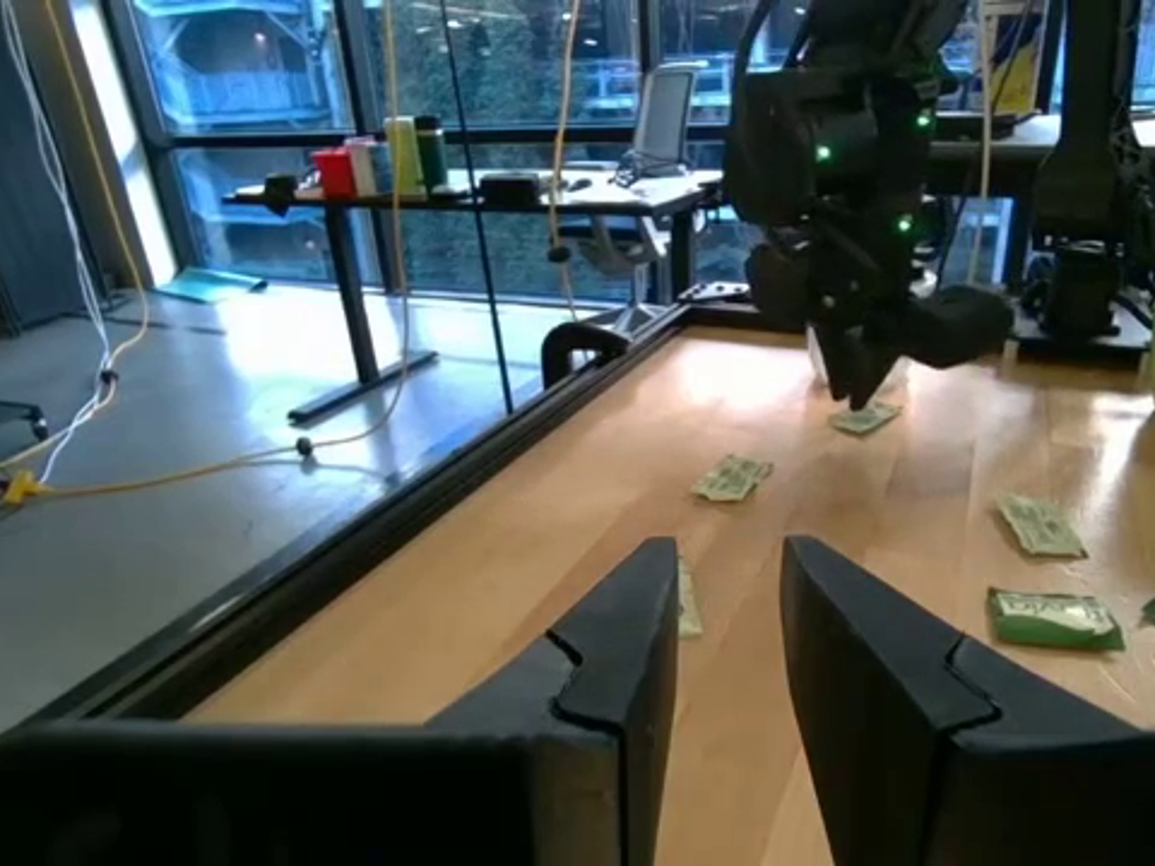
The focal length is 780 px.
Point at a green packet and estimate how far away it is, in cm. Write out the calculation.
Pixel: (1043, 621)
Edges: (993, 616), (1118, 624)
Size in the image = √((1118 - 993)² + (624 - 616)²) = 125 px
Real size ≈ 5.4 cm
Distance = focal length · real size / size in the image = 780 · 5.4 / 125 = 33.7 cm
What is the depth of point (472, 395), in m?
3.12
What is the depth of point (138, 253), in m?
4.31
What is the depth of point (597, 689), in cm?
6.4
